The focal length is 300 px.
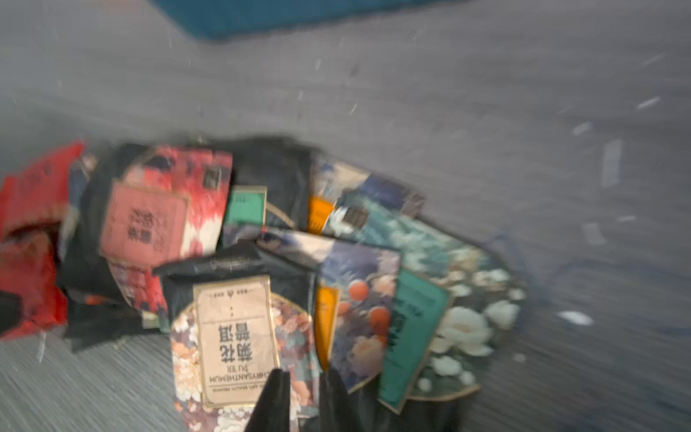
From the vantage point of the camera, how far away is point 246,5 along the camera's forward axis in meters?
0.154

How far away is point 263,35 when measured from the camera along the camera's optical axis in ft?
0.572

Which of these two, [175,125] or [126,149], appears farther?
[175,125]

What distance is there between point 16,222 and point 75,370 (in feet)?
0.328

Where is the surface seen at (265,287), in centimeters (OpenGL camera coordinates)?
(-3.3, -2.7, -11.7)

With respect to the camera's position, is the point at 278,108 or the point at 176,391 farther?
the point at 278,108

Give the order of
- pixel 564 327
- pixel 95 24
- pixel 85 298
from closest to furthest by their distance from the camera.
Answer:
pixel 564 327 → pixel 85 298 → pixel 95 24

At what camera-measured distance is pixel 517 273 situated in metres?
0.120

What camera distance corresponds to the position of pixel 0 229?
180mm

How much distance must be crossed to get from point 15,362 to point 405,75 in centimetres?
30.1

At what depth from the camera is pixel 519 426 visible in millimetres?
111

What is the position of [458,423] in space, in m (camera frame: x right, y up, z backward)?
(0.040, -0.069, -0.113)

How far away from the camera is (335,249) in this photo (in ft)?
0.402

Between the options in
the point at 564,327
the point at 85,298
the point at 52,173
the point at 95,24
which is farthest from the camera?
the point at 95,24

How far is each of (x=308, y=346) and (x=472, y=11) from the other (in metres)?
0.155

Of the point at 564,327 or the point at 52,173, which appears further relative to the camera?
the point at 52,173

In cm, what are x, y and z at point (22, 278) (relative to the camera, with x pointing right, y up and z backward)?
(-19.4, -3.5, -15.8)

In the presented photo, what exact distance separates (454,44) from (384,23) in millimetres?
37

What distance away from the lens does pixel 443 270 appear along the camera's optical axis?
122mm

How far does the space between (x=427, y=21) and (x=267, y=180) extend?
0.106m

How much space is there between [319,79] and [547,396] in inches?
6.21

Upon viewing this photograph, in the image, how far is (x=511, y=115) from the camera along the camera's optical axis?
0.131 m

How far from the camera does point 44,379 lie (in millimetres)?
170
